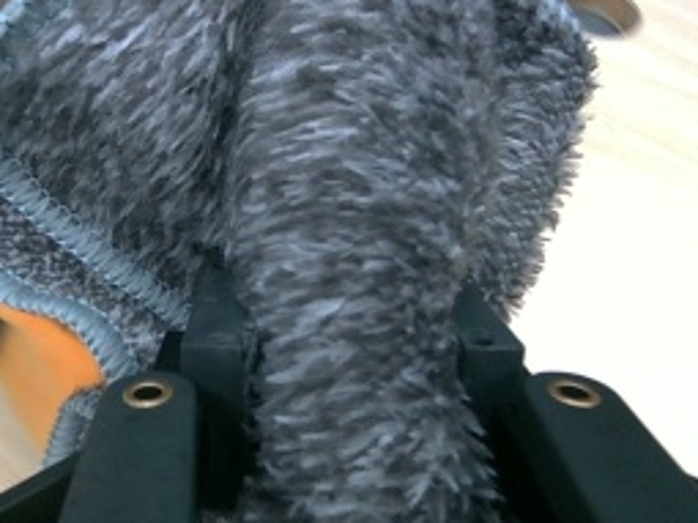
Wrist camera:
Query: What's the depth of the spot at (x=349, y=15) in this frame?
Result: 87 mm
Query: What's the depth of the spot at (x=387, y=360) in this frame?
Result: 74 mm
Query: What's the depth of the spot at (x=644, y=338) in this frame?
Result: 243 mm
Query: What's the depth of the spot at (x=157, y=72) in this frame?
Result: 90 mm
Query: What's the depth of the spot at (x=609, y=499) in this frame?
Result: 57 mm
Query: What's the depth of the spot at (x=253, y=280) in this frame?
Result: 80 mm
